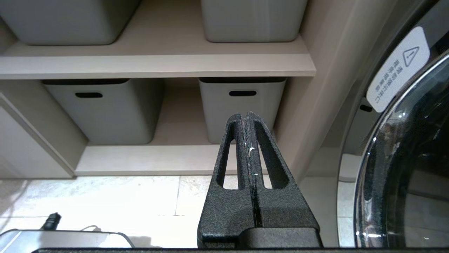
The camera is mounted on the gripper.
| the washer label at (407,59) actual length | 9.5 centimeters |
| the washer label at (407,59) camera range | 24.0 centimeters |
